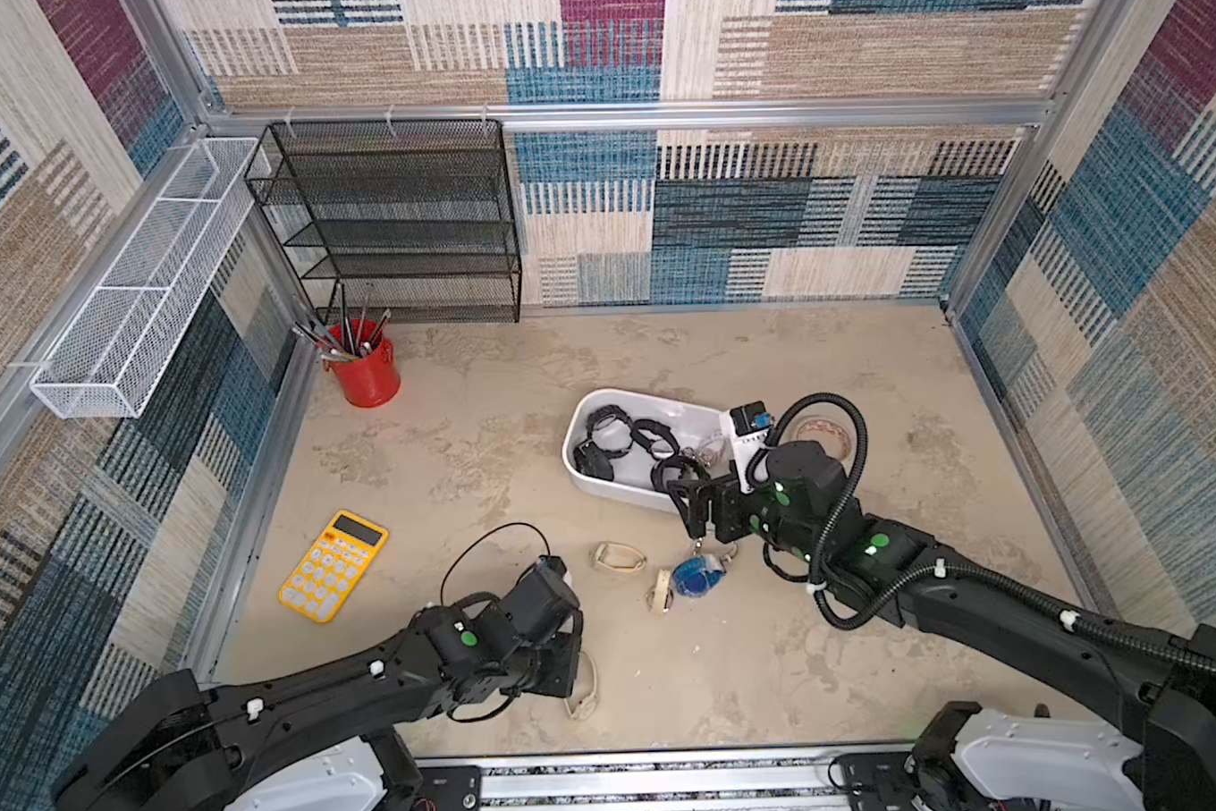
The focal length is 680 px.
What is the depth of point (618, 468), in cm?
101.0
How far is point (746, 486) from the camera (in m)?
0.721
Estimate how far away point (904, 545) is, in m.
0.598
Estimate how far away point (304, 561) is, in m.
0.929
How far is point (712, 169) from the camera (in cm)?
106.0
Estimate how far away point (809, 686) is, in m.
0.832
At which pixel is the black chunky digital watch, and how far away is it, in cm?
(590, 460), 96.2 cm
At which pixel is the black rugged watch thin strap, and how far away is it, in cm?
(610, 428), 106.8 cm
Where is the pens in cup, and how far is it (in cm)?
(342, 342), 106.8 cm
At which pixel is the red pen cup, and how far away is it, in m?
(372, 380), 1.103 m
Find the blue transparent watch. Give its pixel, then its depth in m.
(695, 576), 0.854 m
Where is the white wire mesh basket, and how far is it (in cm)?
(147, 294), 78.0 cm
